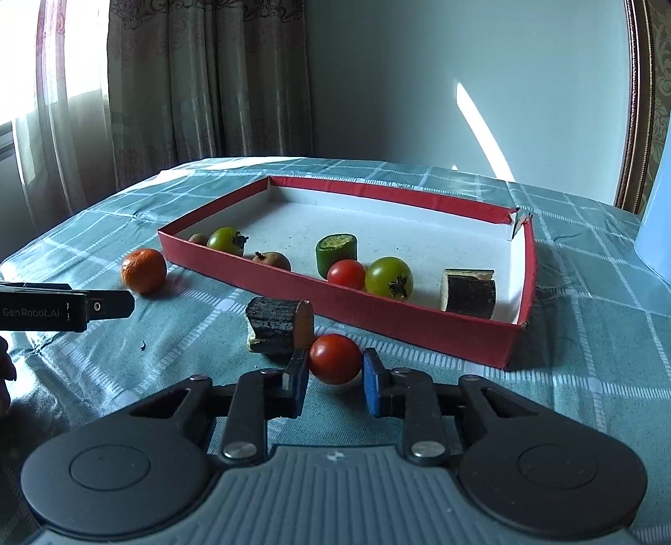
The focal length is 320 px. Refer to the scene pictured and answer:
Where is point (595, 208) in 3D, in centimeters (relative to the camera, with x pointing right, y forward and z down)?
(46.8, 42.8, -11.8)

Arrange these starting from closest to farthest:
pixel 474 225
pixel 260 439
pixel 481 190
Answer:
pixel 260 439 < pixel 474 225 < pixel 481 190

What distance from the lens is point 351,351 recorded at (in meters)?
0.13

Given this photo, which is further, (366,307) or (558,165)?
(558,165)

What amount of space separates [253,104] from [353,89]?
1.293ft

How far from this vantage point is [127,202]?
49.2cm

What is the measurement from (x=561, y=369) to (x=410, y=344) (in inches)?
4.09

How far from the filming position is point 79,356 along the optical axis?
17.6 cm

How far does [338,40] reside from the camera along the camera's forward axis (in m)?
1.04

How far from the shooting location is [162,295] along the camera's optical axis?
0.24 m

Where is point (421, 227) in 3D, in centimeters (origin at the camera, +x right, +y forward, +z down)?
(9.1, 32.9, -4.8)

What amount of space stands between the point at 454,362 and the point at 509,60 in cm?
102.2

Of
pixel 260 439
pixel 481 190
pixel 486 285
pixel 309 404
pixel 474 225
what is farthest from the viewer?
pixel 481 190

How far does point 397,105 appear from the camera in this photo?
105.2 centimetres

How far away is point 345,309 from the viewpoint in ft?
0.65

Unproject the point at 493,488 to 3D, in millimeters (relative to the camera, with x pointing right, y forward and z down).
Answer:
(27, 41, 37)

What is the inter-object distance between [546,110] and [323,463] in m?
1.08

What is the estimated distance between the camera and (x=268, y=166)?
620 mm

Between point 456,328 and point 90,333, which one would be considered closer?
point 456,328

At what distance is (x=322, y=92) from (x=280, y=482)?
1.40 meters

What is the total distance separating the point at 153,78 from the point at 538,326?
3.651 ft

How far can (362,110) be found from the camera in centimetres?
114.6
